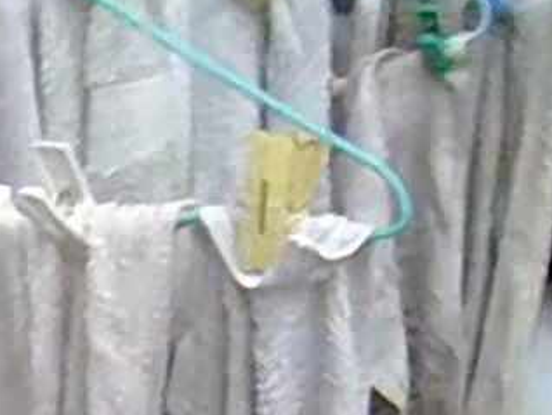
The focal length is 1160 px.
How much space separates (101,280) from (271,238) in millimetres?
86

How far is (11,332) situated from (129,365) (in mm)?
66

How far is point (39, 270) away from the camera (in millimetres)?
552

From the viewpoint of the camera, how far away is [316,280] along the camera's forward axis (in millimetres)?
489

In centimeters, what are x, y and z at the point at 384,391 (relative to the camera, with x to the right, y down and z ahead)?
(7.8, 13.2, 83.3)

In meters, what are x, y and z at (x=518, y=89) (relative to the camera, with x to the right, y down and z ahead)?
(0.172, -0.084, 0.824)

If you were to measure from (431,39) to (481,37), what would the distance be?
0.054m

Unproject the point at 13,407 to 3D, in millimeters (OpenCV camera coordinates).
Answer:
(-135, 103, 602)

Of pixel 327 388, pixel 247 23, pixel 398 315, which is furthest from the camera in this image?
pixel 398 315

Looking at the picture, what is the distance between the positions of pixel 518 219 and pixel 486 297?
2.70 inches

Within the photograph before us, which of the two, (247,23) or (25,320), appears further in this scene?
(247,23)

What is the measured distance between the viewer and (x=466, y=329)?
0.865 m

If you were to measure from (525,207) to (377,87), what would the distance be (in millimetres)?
223

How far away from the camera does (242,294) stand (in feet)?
1.695

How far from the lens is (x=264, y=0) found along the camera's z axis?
2.126 ft

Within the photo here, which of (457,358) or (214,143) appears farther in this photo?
(457,358)

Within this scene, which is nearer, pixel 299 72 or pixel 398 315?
pixel 299 72

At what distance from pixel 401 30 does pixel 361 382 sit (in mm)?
428

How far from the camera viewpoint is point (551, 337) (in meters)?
1.293

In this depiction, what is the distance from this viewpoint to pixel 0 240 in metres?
0.551

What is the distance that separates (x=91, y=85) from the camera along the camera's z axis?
0.684m

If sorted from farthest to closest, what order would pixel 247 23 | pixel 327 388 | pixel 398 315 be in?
pixel 398 315, pixel 247 23, pixel 327 388

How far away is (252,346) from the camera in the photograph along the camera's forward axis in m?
0.530
